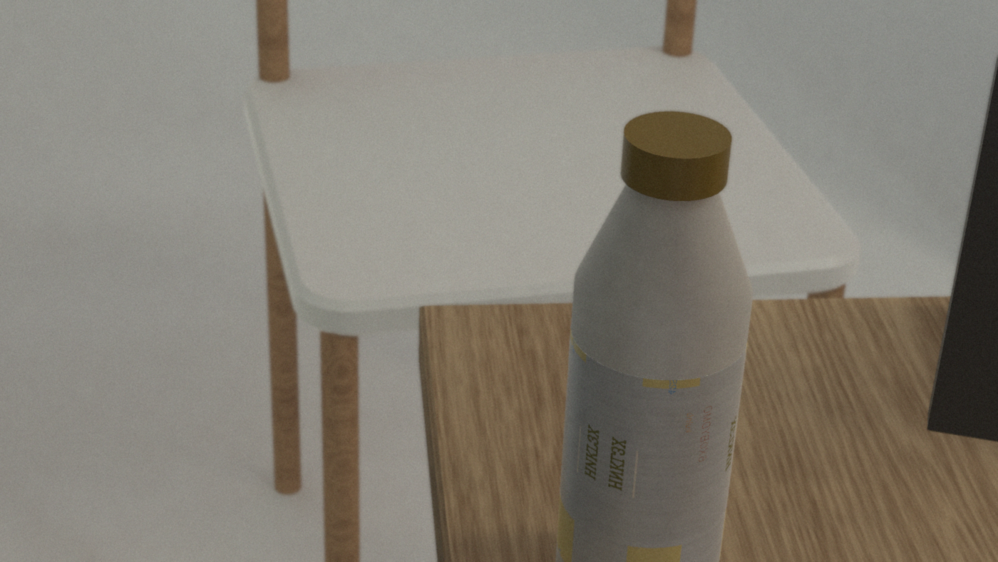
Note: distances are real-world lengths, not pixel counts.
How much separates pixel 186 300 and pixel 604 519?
164.1 cm

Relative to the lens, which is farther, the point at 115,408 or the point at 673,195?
the point at 115,408

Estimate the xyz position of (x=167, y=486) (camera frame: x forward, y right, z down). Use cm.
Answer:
(180.0, -34.0, 21.1)

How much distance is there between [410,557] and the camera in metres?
1.716

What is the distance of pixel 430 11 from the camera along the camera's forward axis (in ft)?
9.627

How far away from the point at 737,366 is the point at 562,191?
2.951ft

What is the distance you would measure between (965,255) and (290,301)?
4.212 ft

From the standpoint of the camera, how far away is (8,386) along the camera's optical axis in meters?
1.943

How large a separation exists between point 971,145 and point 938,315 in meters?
1.930

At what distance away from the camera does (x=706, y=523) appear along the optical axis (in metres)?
0.529

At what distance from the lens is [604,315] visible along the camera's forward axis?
0.492m

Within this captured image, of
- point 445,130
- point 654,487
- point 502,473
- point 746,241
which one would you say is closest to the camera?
point 654,487

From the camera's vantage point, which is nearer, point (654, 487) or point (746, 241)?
point (654, 487)

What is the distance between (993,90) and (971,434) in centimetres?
9.8

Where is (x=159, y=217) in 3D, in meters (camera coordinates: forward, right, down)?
(2.289, -0.444, -0.083)

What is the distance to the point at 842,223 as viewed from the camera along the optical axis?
4.493 feet

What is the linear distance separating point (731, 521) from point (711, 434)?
9.2cm

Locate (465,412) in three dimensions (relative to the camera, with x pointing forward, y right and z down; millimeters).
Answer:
(642, -12, 48)

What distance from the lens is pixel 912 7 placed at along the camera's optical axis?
3024 millimetres

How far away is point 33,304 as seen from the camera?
209.4 centimetres

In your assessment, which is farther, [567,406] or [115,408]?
[115,408]

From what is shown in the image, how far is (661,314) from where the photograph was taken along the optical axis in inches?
19.10

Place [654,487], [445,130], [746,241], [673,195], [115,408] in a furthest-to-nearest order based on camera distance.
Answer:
[115,408], [445,130], [746,241], [654,487], [673,195]
